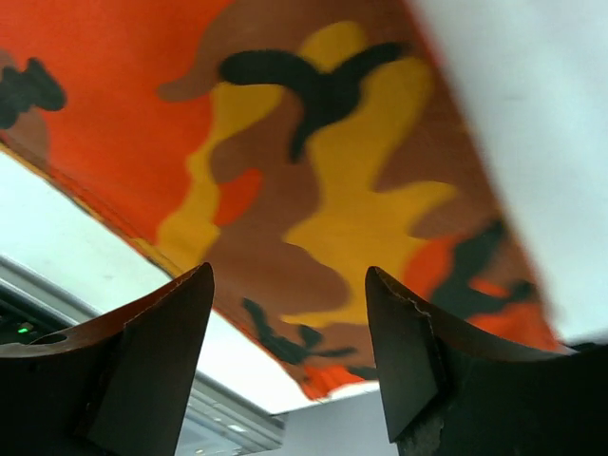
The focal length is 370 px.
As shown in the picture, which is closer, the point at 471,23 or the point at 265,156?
the point at 471,23

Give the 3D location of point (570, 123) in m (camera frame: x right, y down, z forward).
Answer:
(0.110, -0.045, 0.152)

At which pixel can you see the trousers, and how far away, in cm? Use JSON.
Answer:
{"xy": [332, 190], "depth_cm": 19.0}

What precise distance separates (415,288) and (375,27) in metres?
0.149

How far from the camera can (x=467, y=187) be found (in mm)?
178

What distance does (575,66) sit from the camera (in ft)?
0.454

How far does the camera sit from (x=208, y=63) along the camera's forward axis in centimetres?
15.6

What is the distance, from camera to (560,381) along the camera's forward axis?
0.136ft

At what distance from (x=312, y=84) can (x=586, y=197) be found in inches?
5.44

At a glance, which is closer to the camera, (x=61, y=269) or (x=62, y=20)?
(x=62, y=20)

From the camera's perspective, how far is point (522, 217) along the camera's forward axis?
0.605 ft

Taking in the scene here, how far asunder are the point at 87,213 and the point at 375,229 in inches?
6.90

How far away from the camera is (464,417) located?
6.1 centimetres

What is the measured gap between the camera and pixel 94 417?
66 mm

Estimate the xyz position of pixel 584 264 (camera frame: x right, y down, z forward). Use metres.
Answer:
(0.151, 0.017, 0.198)

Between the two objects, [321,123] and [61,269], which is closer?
[321,123]

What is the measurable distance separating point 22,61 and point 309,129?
0.134m

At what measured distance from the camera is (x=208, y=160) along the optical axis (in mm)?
188
